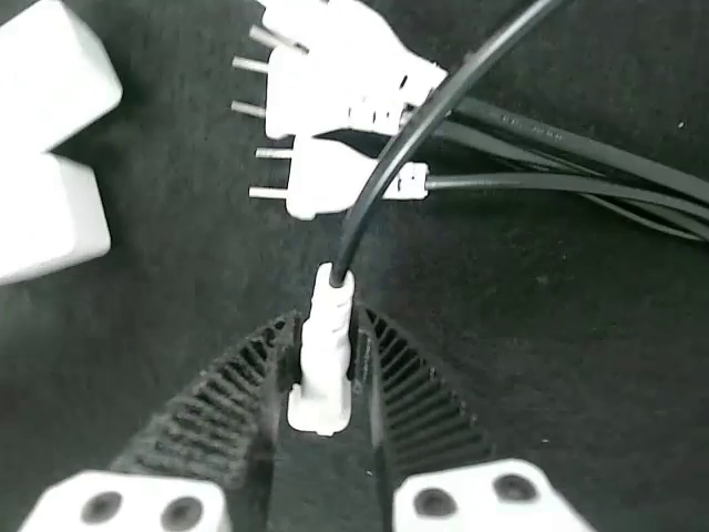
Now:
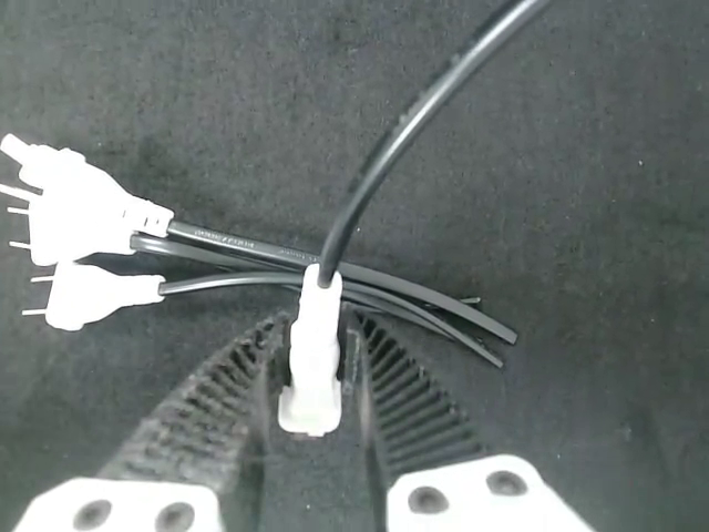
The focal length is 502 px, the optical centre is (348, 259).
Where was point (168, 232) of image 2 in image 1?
[454, 109]
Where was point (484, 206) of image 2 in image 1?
out of view
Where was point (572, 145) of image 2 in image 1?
out of view
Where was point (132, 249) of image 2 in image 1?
[399, 128]
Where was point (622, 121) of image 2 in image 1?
out of view
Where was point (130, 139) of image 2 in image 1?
out of view
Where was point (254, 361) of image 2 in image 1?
on the gripper
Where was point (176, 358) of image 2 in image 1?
[416, 261]
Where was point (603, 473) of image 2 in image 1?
out of view
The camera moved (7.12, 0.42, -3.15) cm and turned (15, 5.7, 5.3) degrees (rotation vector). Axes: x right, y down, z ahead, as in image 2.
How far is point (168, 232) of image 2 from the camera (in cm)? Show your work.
Match in image 1: (454, 109)
Lens distortion: small
With the camera's turn undone = (454, 109) rotated by (-15, -5.7, -5.3) degrees = (392, 239)
Disparity in x = 392 - 168 = 224 px
Pixels from centre = 392 - 348 = 44 px
Depth = (focal length * move right - pixels from centre * move ahead) / disparity = (502 * 7.12 - 44 * (-3.15)) / 224 = (3574.24 - (-138.6)) / 224 = 3712.84 / 224 = 16.6 cm
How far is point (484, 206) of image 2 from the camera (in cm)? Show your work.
Match in image 1: out of view, so can't triangulate
Depth ≈ 18.8 cm
